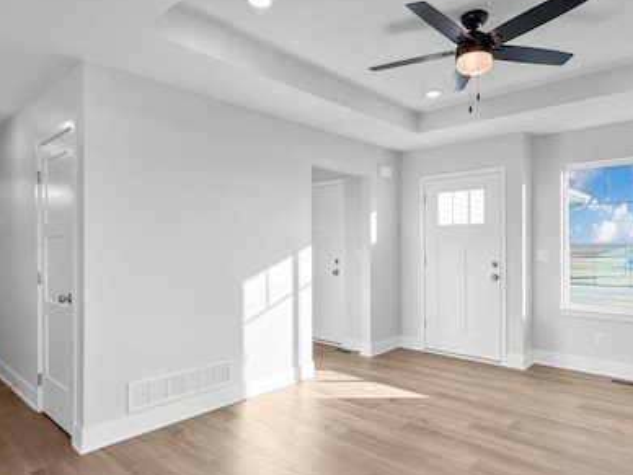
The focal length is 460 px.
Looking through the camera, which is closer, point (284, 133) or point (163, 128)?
point (163, 128)

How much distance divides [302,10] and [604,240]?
3637mm

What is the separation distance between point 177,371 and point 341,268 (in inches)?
102

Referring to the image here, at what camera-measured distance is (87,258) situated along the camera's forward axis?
3033mm

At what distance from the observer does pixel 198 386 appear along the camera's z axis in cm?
356

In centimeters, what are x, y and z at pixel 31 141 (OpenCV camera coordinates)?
(-229, -78, 393)

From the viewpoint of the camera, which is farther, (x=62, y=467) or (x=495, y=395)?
(x=495, y=395)

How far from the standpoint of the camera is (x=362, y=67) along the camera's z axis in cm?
348

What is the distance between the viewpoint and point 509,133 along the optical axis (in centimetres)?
459

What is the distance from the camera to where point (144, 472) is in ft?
8.93

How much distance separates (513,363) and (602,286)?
1172mm

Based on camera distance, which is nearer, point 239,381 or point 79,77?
point 79,77

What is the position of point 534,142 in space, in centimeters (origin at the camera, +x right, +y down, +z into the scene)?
(233, -101, 474)

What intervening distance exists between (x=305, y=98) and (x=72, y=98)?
1.61 metres

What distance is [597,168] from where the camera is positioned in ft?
14.5

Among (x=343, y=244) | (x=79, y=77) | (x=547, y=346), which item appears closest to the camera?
(x=79, y=77)

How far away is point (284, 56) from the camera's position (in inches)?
130

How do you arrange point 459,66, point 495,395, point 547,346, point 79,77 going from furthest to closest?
point 547,346
point 495,395
point 79,77
point 459,66

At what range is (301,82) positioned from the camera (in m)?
3.45

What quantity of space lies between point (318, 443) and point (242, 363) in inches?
42.9

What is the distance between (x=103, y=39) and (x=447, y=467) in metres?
3.19

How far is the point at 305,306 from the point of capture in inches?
176

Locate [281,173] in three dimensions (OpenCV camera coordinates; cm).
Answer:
(-30, -57, 419)
